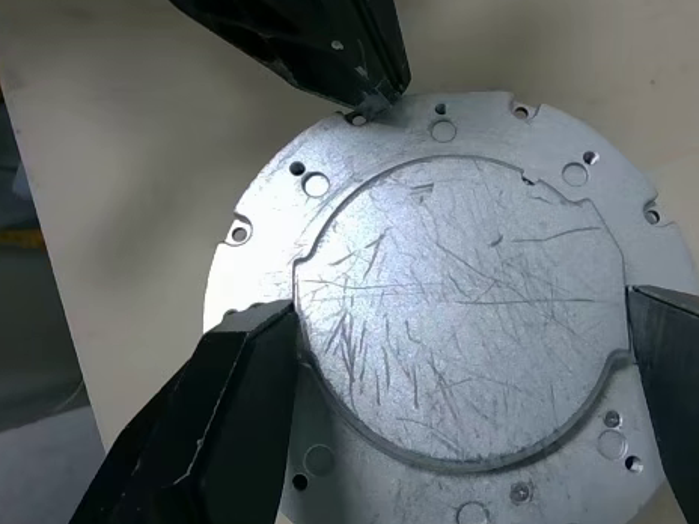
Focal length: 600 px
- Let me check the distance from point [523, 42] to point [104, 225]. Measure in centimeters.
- 11.6 centimeters
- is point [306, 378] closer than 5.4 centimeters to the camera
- no
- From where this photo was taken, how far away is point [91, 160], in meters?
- 0.150 meters
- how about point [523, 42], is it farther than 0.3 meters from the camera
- no
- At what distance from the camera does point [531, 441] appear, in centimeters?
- 9.3 centimeters
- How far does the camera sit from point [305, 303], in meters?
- 0.102 meters
